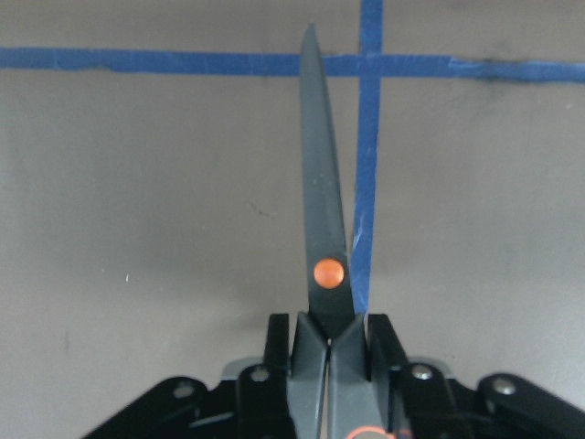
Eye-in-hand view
Operator: How far off is the point at x=437, y=191 from whoever took this picture?
Robot: 8 inches
Operator: Can you see whether the point at x=420, y=109 or the point at x=355, y=331 is farther from the camera?
Robot: the point at x=420, y=109
Operator: distance camera the point at x=277, y=371
Robot: 4 inches
Operator: Please determine whether the point at x=328, y=218 is closer to the camera than the point at x=400, y=332.
Robot: yes
Operator: The point at x=357, y=196 to the point at x=420, y=109, how far?
Robot: 2 inches
Operator: From this vantage point, how far off is the point at x=357, y=196?
Robot: 8 inches
Operator: Distance, the point at x=277, y=371 to the point at x=437, y=191?
Robot: 5 inches
